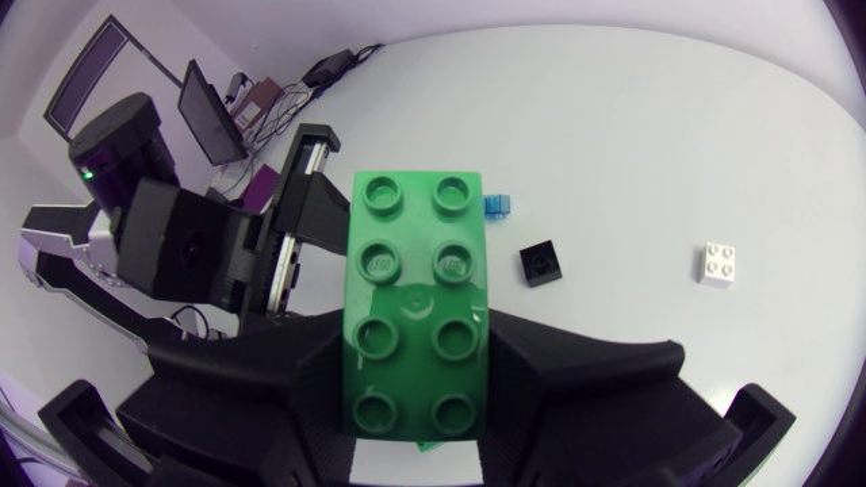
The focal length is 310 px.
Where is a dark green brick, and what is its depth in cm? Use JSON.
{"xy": [413, 318], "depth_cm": 7.8}
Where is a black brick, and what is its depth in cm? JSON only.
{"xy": [541, 261], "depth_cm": 25.4}
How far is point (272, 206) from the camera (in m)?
0.14
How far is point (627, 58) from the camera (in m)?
0.34
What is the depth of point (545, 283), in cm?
26.1
